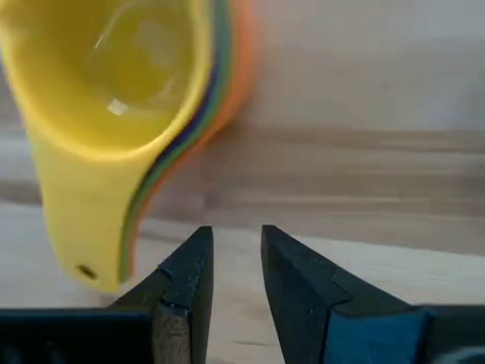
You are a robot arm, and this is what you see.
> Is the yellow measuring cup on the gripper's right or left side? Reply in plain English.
From what I can see, left.
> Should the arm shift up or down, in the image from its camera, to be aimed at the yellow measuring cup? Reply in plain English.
Shift up.
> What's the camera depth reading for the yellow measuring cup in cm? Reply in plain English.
Somewhere near 13.1 cm.
